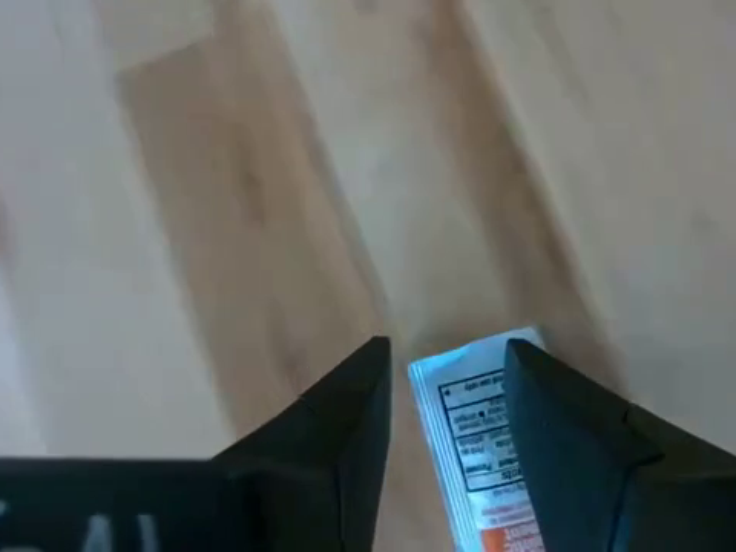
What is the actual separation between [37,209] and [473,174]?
4.14 inches

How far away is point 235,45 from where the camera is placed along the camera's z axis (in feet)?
0.410

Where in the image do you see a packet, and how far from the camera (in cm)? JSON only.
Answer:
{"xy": [473, 437], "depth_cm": 10.3}

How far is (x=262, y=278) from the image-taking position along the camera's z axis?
0.383ft

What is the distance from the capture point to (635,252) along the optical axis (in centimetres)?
10.3

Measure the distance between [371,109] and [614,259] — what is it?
2.56 inches

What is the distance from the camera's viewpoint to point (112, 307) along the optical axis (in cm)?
12.1

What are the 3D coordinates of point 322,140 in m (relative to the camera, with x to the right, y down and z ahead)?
(-0.010, -0.032, 0.119)

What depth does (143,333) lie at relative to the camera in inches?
4.71

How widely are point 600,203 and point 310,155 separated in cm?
6.7

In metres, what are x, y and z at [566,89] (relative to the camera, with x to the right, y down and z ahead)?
(0.046, -0.043, 0.111)

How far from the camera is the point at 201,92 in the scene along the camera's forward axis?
0.409 ft

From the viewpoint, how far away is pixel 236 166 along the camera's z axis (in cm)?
12.1

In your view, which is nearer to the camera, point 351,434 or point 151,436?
point 351,434

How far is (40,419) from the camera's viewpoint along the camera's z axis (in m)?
0.120

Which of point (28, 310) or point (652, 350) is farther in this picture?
point (28, 310)

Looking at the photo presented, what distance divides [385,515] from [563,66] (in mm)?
110

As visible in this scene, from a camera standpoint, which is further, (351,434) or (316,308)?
(316,308)
